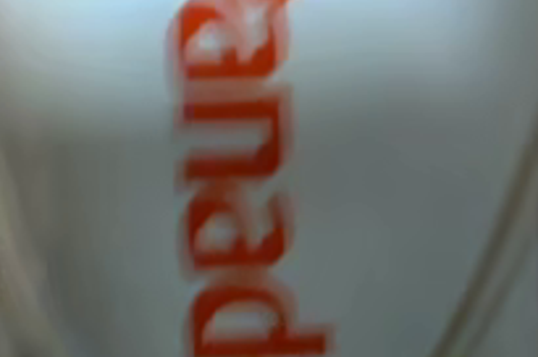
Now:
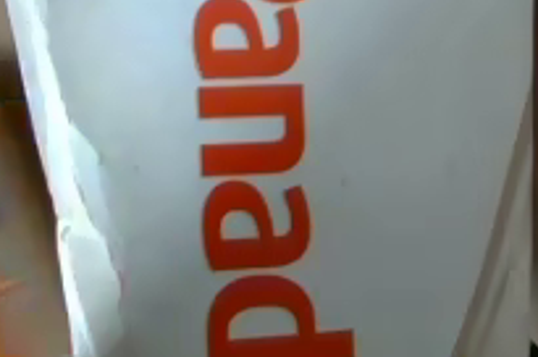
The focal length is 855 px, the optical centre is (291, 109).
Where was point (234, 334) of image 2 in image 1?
moved
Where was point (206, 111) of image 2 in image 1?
moved
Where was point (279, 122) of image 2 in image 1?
moved
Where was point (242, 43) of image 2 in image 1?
moved
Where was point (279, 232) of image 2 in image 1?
moved
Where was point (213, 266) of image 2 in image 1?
moved
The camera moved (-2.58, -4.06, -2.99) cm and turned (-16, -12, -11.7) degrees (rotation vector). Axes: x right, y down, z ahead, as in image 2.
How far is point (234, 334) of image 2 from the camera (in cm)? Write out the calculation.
In image 1: it moved, so can't triangulate
Depth ≈ 6.9 cm
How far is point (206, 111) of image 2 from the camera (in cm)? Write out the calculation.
In image 1: it moved, so can't triangulate
Depth ≈ 6.7 cm
